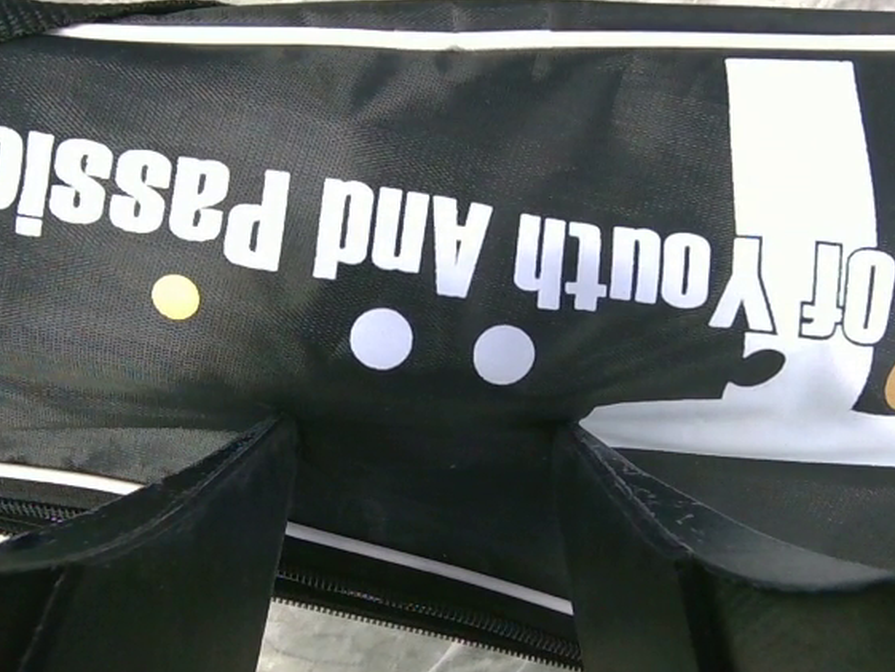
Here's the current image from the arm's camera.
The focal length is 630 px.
If the gripper had to move its fingertip point to the zip, what x, y, z displacement in cm along the camera axes (x right, y down, z forward) would that be?
Answer: (-3.0, 3.8, 0.3)
